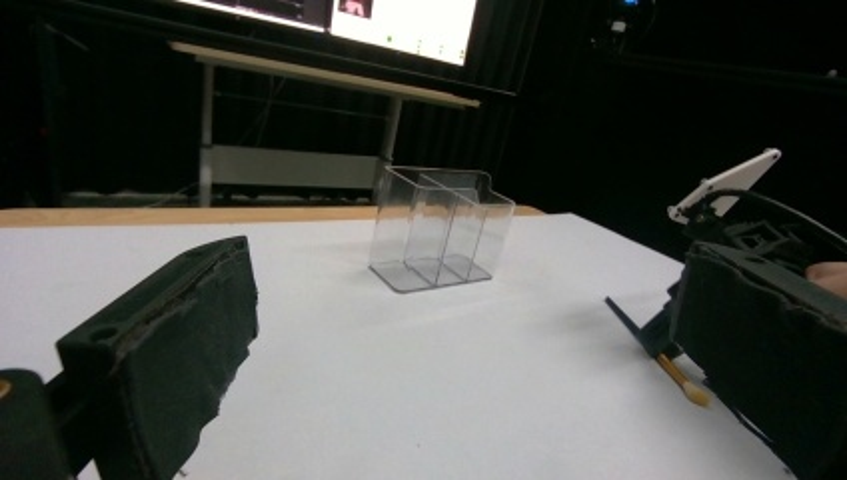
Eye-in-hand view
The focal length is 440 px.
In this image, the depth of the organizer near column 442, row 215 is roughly 38.5 centimeters.
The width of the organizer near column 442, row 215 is 13.3 centimeters.
